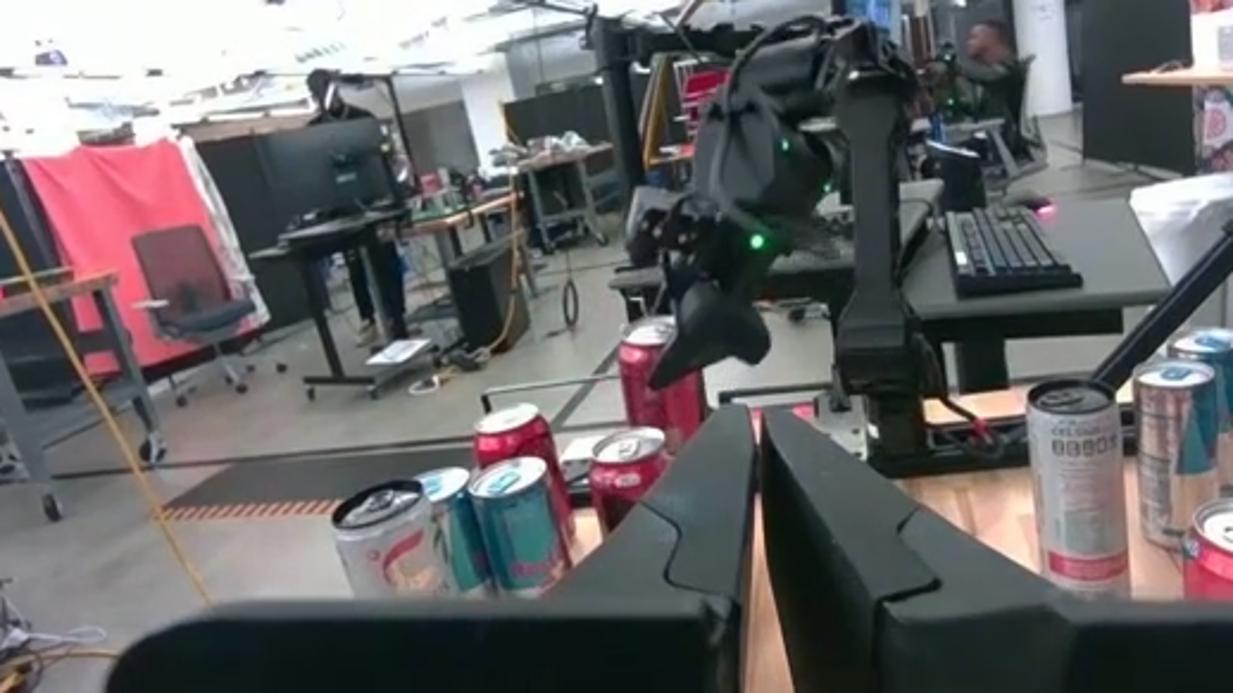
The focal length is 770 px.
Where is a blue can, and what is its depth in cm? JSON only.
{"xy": [512, 487], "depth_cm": 49.6}
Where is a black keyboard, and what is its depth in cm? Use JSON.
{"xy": [1003, 258], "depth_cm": 108.2}
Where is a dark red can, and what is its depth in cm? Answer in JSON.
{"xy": [665, 408], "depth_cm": 60.5}
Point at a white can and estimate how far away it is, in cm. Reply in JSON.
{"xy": [1072, 406], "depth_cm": 50.7}
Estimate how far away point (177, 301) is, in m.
4.614
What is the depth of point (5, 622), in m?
2.531
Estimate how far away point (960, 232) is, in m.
1.278
